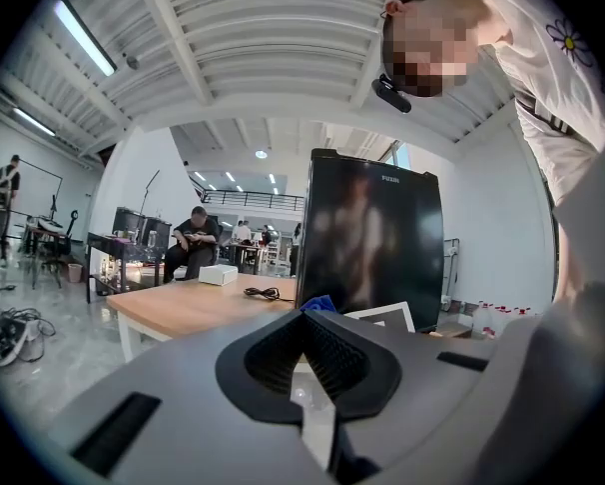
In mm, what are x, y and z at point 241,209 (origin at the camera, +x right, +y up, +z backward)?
(-2397, 1277, -5558)

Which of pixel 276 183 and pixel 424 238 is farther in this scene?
pixel 276 183

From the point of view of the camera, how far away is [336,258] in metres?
0.33

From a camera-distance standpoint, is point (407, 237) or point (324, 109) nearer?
point (407, 237)

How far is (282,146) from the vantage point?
5430 millimetres

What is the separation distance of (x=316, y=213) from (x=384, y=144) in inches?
236.67

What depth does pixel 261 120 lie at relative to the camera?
399.6 cm

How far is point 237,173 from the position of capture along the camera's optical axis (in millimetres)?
5528

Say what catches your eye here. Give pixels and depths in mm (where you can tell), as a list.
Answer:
- fridge (374, 233): 331 mm
- cable (264, 293)
- cloth (318, 304): 287 mm
- white box (217, 274): 732 mm

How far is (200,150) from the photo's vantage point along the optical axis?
521.4cm

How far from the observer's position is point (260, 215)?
5638mm

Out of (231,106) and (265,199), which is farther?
(265,199)

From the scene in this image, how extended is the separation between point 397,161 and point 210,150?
7285mm

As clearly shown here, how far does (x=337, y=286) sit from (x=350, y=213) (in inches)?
6.59

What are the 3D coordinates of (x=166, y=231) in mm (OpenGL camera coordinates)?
(-3264, 232, -2888)

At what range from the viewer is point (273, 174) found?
223.82 inches

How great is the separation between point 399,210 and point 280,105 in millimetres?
2034

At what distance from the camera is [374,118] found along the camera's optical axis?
1.53 metres
